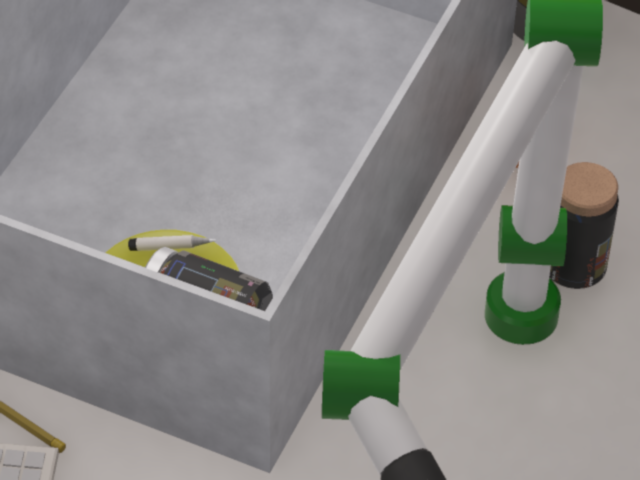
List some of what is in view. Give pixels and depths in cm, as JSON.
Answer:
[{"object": "marker", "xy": [166, 242], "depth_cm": 211.7}]

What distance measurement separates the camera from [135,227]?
7.132ft

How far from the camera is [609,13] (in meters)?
2.382

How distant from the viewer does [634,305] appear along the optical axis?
2.124m

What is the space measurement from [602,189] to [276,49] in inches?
17.39

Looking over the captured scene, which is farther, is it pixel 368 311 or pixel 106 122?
pixel 106 122

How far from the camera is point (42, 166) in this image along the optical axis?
2.224m

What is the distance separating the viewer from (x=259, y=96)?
2.291 m

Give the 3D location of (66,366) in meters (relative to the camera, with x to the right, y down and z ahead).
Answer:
(-0.228, 0.114, 2.010)

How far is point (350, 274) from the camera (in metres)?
2.027

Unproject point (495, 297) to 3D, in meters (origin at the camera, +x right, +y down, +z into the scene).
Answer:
(0.164, 0.054, 2.083)

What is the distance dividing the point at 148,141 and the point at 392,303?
611mm

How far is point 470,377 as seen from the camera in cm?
206.6

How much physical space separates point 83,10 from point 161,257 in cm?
36.3

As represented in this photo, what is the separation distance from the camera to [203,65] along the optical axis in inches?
91.28

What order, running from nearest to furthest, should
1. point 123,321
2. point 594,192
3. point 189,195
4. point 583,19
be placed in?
point 583,19
point 123,321
point 594,192
point 189,195

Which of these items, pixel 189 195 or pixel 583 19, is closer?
pixel 583 19

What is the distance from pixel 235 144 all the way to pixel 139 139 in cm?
9.7
